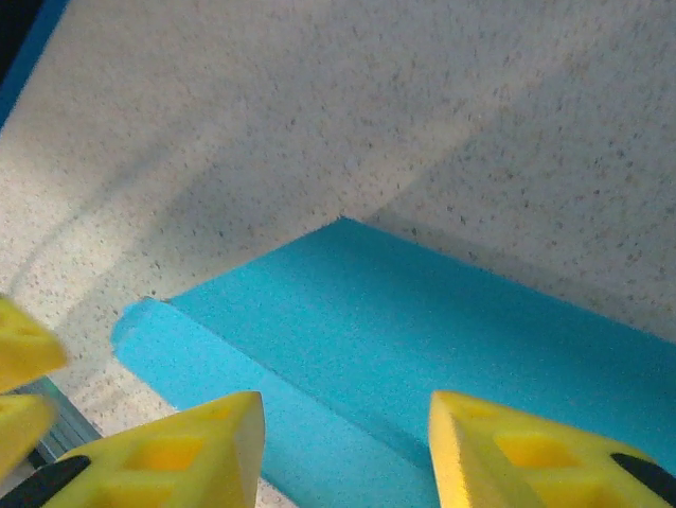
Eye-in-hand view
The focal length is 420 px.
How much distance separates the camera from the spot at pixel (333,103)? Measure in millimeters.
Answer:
317 millimeters
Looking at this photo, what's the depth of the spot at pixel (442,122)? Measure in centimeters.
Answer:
27.9 centimeters
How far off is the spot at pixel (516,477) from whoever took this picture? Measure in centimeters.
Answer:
5.6 centimeters
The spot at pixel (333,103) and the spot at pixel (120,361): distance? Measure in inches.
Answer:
9.4 inches
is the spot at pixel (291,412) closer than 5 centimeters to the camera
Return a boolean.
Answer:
false
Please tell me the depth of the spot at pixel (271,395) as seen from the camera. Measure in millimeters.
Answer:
133 millimeters
